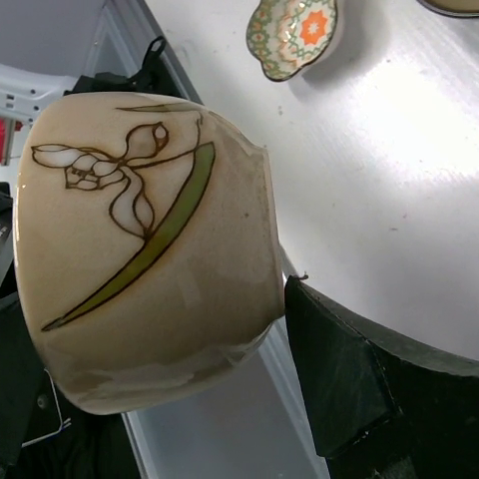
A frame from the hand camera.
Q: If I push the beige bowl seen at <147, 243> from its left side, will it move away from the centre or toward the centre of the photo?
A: toward the centre
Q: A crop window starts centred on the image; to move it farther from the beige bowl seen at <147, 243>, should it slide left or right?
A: right
